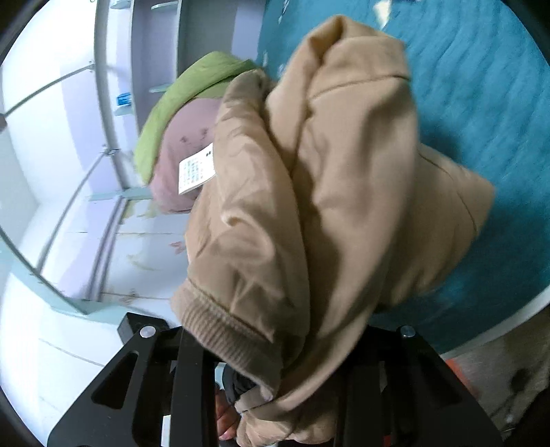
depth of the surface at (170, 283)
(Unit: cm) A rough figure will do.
96cm
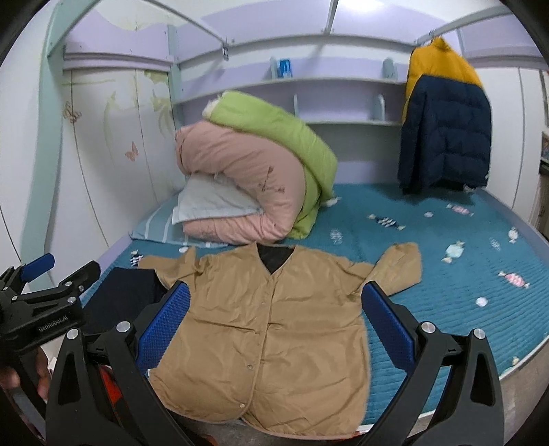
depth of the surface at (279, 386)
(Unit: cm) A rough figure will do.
30cm
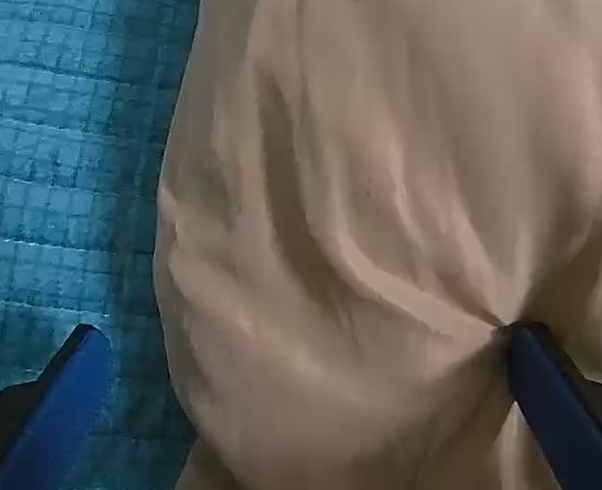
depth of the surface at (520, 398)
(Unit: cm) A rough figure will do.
10cm
